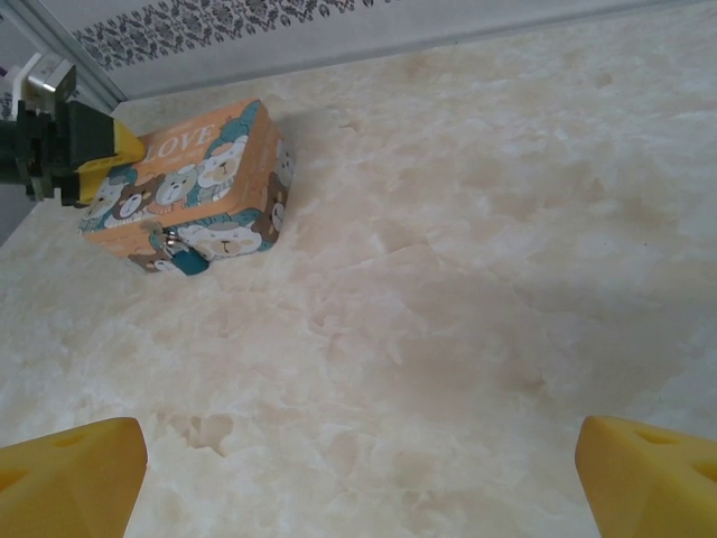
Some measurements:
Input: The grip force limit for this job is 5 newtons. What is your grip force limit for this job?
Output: 5 newtons
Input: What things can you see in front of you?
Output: I can see a decorated box with a small padlock, part of another gripper touching it, and my own gripper's fingers, on a marbled surface.
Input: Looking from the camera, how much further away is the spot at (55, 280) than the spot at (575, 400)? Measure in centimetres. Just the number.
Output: 27.6
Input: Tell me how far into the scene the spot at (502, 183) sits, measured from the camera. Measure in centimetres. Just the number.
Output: 33.2
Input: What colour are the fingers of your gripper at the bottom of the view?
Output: Yellow
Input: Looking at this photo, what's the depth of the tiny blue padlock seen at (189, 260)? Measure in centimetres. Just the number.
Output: 40.0
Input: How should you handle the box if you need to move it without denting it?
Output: Grip it gently by its sides and keep it level while moving it.
